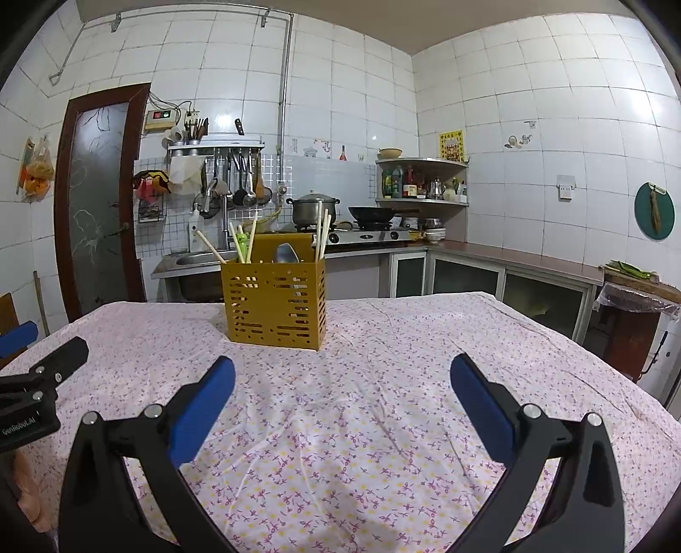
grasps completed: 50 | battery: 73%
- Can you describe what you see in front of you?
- I see a kitchen with tiled walls, a stove and hanging utensils, and in front of me a table with a floral cloth and a yellowish-brown holder of utensils on it.
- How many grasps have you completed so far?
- I have completed 50 grasps.
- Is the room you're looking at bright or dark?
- Fairly bright
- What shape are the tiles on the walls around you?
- The wall tiles are rectangular.
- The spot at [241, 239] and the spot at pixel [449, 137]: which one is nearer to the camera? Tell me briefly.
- The spot at [241, 239], it seems.
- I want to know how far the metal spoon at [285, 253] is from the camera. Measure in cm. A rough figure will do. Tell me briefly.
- It's roughly 42 cm from the lens.
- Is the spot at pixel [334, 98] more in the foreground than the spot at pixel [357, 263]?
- no
